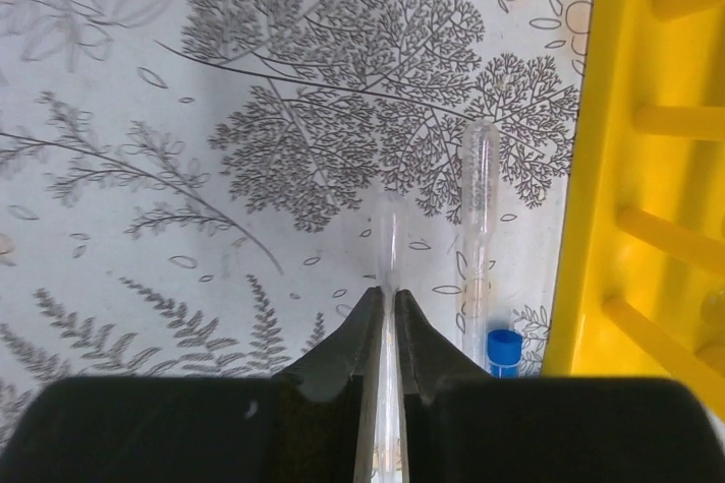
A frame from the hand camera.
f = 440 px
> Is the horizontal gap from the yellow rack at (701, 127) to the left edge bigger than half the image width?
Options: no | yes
yes
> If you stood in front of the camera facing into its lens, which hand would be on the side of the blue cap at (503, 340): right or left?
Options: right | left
left
